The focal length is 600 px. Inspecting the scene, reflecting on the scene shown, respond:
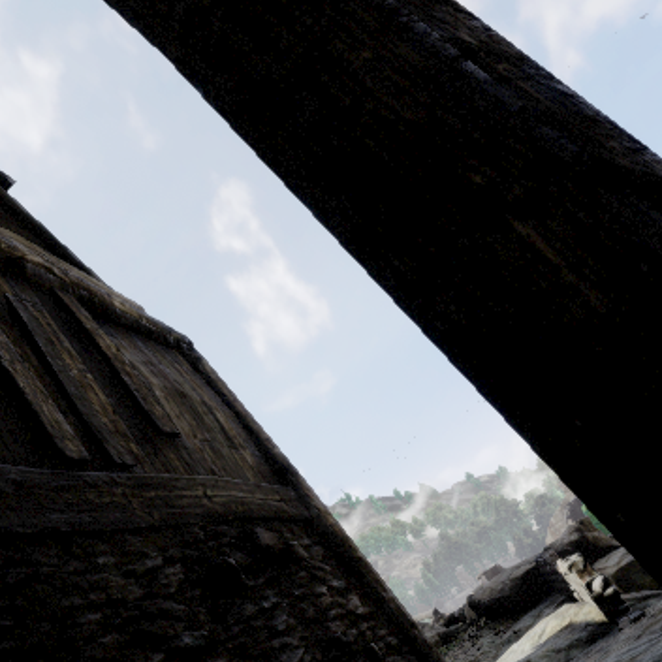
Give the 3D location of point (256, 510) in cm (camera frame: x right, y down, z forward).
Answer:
(-63, 153, 490)

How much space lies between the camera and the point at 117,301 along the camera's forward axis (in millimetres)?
6009

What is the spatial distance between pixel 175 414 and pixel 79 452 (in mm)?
1773

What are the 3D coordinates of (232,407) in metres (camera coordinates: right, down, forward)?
(-1.09, 0.87, 6.57)

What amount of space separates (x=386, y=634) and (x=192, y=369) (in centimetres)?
348

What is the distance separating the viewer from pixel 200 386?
20.8ft

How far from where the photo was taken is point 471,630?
1421 centimetres

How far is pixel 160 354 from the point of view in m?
6.20

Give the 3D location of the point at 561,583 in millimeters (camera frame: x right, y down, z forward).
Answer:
(4151, 4568, 10217)

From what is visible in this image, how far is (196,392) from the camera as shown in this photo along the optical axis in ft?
19.8

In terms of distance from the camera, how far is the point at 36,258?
5099mm

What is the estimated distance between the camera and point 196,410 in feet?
18.3

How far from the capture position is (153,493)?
3790 millimetres

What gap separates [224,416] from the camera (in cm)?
617
